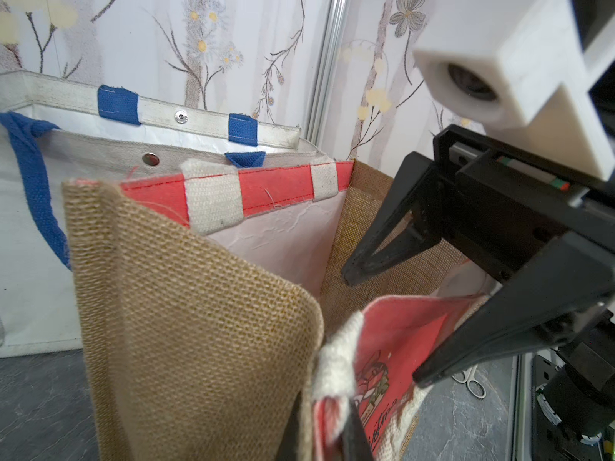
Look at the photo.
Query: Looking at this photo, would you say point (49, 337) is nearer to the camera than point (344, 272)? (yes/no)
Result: No.
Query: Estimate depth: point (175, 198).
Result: 135 mm.
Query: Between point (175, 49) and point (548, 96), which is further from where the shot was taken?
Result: Point (175, 49).
